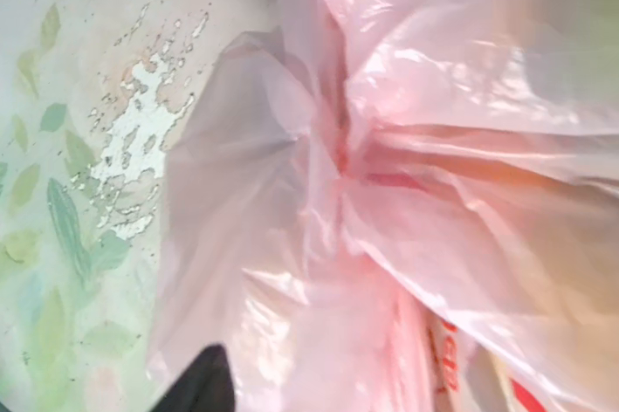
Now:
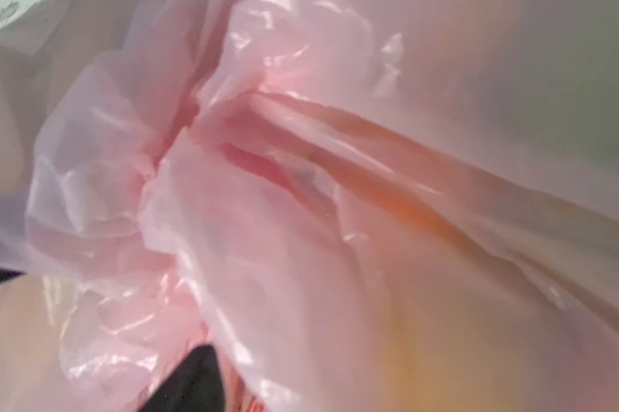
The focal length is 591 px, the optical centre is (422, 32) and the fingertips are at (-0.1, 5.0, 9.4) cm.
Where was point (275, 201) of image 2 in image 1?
[415, 198]
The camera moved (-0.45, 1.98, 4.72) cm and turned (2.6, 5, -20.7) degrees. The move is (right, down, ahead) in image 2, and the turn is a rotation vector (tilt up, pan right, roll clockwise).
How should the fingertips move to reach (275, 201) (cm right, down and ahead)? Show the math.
In image 1: (415, 198)
Lens distortion: small, but non-square pixels can throw off triangulation
Depth by eye ≈ 12.4 cm
Right of the camera ≈ -3.1 cm
Down from the camera ≈ 3.3 cm
From the fingertips = (right, down, depth) − fingertips = (-3.1, 3.3, 12.4) − (-0.1, 5.0, 9.4) = (-3.0, -1.7, 3.0) cm
Is that point where the fingertips would close? no
